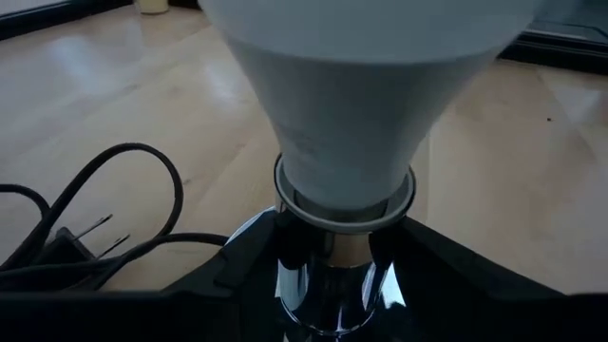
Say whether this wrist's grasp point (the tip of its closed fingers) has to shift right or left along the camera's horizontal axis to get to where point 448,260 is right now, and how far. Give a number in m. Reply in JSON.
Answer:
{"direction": "right", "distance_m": 0.023}

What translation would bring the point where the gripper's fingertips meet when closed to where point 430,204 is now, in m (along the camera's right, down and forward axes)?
(0.065, 0.000, 0.075)

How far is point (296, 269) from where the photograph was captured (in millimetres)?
97

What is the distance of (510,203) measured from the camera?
190 millimetres

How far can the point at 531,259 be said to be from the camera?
0.521 feet

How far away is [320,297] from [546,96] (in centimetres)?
34.8

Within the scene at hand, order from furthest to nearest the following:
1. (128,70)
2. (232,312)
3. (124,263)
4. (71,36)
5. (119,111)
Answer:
1. (71,36)
2. (128,70)
3. (119,111)
4. (124,263)
5. (232,312)

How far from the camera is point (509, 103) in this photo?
300 millimetres

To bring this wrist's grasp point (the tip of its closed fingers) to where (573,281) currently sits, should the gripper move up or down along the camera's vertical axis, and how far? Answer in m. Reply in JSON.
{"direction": "down", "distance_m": 0.034}

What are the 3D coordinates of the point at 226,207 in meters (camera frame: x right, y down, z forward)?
(-0.045, 0.019, 0.175)

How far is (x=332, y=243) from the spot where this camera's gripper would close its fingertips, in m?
0.025

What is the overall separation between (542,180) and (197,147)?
0.242 m

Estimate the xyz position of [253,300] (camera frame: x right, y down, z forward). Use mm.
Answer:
(-12, 28, 68)

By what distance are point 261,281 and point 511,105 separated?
1.040 feet

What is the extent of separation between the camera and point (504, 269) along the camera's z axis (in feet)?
0.220

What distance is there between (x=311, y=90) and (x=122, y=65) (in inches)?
13.38

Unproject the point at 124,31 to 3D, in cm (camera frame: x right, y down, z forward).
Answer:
(-23.1, -18.0, 38.7)

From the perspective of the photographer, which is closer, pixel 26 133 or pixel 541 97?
pixel 26 133

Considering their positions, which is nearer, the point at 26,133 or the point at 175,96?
the point at 26,133

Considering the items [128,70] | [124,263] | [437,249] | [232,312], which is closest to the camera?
[232,312]

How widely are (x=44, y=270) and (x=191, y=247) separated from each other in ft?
0.207

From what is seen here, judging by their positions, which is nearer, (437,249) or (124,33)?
(437,249)

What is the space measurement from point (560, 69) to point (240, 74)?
1.273ft

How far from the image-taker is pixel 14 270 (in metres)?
0.132

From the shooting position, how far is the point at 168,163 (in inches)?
7.67

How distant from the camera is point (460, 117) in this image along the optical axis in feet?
0.894

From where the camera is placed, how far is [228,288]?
0.058 meters
